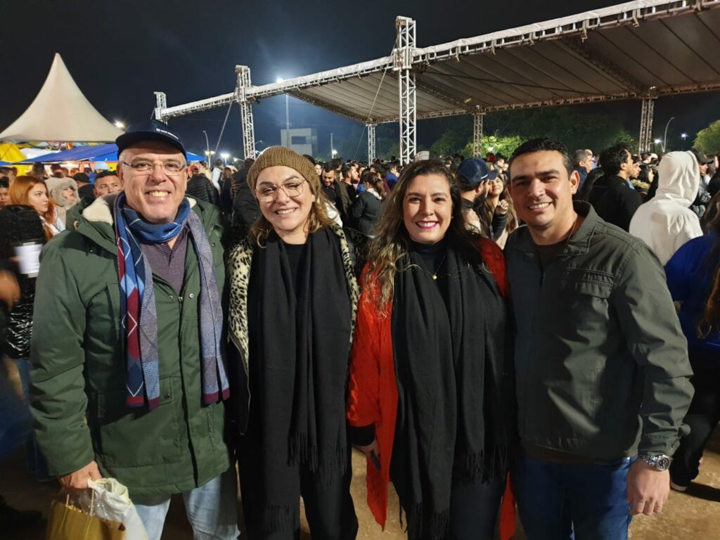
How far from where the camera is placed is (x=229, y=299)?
1814 mm

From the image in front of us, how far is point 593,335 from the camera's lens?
1534 mm

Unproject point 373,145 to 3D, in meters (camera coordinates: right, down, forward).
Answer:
(0.81, -7.78, 26.25)

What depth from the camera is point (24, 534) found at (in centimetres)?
265

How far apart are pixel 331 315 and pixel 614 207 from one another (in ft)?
11.9

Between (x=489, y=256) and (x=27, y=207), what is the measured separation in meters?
3.09

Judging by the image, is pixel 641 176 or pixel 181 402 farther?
pixel 641 176

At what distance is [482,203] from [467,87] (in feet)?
54.6

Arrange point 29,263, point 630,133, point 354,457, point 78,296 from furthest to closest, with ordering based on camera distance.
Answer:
point 630,133 > point 354,457 > point 29,263 > point 78,296

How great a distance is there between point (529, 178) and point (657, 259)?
1.79 feet

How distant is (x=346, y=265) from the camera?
1.94 m

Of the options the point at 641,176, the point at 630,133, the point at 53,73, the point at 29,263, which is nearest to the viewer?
the point at 29,263

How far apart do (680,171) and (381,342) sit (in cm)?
290

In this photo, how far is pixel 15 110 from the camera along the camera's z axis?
4756cm

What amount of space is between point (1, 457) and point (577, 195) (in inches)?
263

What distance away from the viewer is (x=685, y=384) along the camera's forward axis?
1447 mm

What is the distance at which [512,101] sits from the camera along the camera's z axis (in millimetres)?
20891

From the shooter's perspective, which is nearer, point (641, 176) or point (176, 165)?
point (176, 165)

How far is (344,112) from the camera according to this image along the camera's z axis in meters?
24.4

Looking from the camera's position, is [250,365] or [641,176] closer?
[250,365]

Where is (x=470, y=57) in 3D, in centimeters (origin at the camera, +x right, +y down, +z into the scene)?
(358, -687, 1359)

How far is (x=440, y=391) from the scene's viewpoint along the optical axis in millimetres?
1762

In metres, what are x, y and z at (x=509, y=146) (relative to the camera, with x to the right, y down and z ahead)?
(12.69, -10.48, 35.75)
